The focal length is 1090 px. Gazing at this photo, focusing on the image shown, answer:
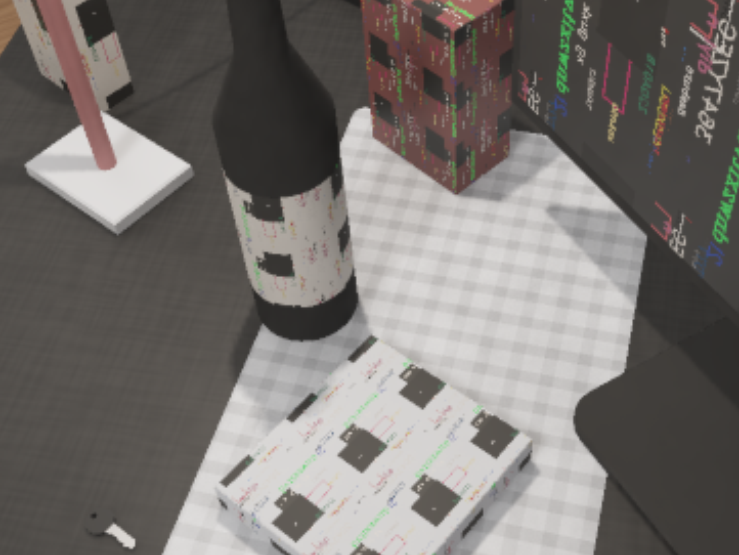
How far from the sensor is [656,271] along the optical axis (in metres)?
0.816

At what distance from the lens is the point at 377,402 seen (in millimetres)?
726

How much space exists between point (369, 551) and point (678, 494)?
20.1 cm

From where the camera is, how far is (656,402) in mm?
729

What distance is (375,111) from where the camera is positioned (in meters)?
0.899

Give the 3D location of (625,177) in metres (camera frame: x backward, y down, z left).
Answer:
(-0.686, -0.064, -0.163)

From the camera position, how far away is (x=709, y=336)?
760 millimetres

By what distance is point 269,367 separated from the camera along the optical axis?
782 millimetres

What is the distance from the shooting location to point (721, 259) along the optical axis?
62.7 centimetres

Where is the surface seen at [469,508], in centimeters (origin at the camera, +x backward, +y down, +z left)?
(-67.1, 14.4, -6.2)

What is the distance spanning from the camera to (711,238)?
24.73 inches

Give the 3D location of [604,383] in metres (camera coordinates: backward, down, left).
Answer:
(-0.742, 0.074, -0.163)

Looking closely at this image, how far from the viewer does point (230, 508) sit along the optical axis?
2.308ft
